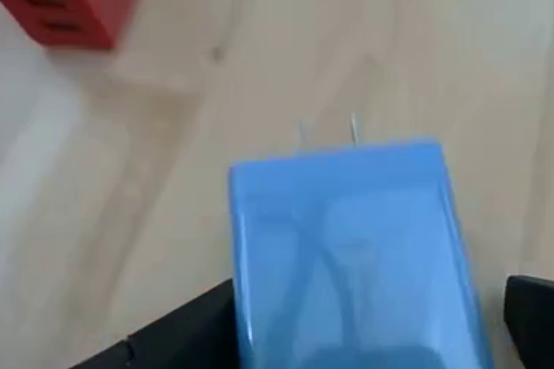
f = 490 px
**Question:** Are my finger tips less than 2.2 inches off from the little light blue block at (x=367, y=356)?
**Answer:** Yep

